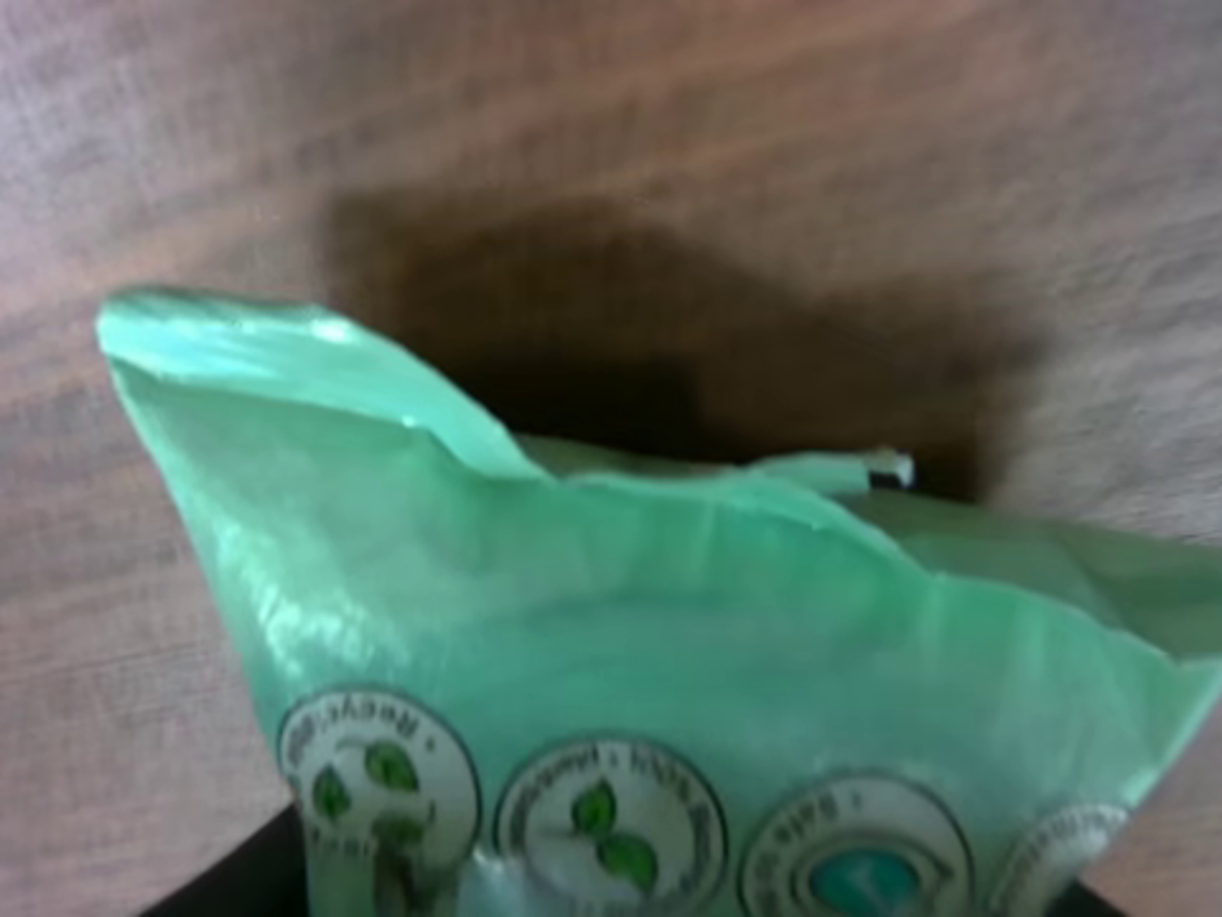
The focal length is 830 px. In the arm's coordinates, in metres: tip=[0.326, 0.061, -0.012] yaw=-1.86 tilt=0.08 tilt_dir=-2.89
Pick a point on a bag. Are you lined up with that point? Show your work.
Bag: pixel (668, 689)
Where the gripper would land: (639, 734)
Gap right in the picture ≈ 0.001 m
Gap up in the picture ≈ 0.032 m
Picture right, in the arm's axes = (cos(yaw), sin(yaw)) = (cos(-1.86), sin(-1.86)) = (-0.285, -0.958)
Picture up, in the arm's axes = (-sin(yaw), cos(yaw)) = (0.958, -0.285)
Move = gap right * picture right + gap up * picture up = 0.001 * (-0.285, -0.958) + 0.032 * (0.958, -0.285) = (0.030, -0.010) m
New position = tip + move = (0.326, 0.061) + (0.030, -0.010) = (0.356, 0.051) m
Length of the move = sqrt(0.030^2 + (-0.010)^2) = 0.032 m
Lined up (within 0.02 m)? 0.032 >= 0.02, so no
